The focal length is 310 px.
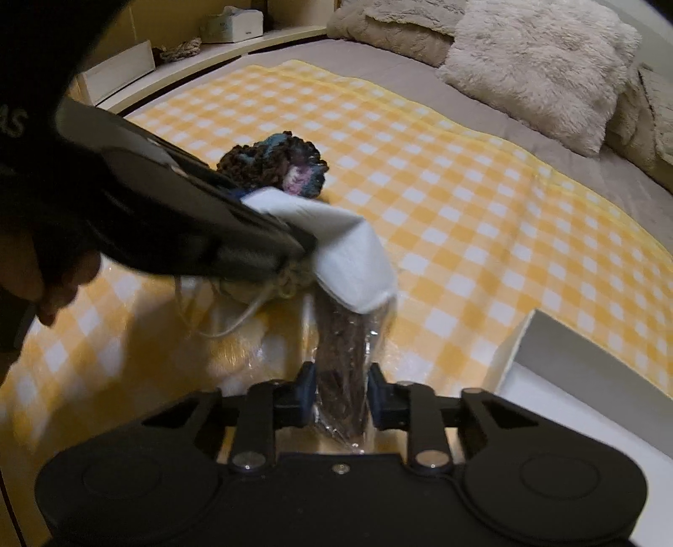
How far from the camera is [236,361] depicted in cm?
18.2

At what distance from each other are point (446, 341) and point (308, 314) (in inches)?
3.65

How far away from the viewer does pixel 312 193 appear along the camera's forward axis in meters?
0.243

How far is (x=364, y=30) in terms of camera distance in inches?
22.62

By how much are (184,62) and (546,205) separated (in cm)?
67.8

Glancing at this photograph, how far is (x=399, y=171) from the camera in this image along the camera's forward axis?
30.7cm

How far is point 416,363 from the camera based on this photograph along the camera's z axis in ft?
0.619

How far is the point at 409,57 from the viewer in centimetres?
58.6

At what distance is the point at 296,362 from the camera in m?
0.185

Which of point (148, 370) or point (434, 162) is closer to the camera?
point (148, 370)

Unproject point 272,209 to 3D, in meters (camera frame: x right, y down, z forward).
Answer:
(-0.038, -0.044, 0.159)

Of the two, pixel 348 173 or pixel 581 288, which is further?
pixel 348 173

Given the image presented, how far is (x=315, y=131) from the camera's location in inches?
13.31

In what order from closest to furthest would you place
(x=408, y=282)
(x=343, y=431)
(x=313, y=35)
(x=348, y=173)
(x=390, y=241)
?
(x=343, y=431), (x=408, y=282), (x=390, y=241), (x=348, y=173), (x=313, y=35)

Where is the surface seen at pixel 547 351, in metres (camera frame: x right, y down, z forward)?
(0.128, 0.037, 0.163)

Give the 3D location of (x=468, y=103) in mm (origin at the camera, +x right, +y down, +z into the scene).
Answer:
(224, -338, 455)

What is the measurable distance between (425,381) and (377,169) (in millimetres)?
221

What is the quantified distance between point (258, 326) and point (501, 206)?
25.9cm

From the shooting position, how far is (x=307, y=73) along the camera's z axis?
44.4 centimetres

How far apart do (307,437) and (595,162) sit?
0.614 metres

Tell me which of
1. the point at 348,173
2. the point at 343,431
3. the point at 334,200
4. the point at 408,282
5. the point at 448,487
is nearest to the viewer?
the point at 448,487

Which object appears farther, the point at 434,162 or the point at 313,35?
the point at 313,35

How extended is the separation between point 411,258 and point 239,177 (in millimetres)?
147
